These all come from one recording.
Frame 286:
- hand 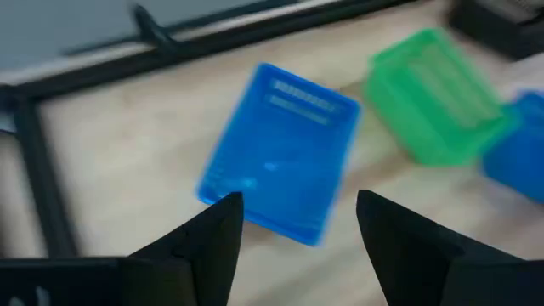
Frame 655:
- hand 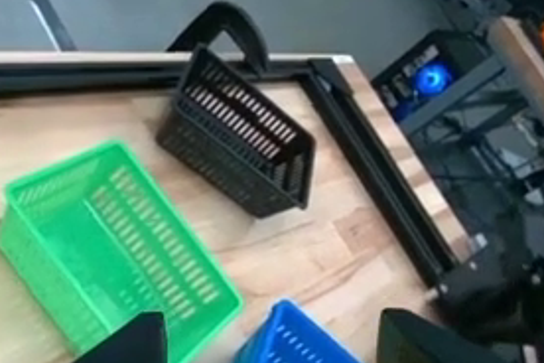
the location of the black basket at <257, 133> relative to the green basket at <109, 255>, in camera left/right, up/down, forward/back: 12.2 centimeters to the right, 11.8 centimeters up and 17.9 centimeters forward
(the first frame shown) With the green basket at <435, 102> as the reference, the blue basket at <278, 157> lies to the left in the picture.
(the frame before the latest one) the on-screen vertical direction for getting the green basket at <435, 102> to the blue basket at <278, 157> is down
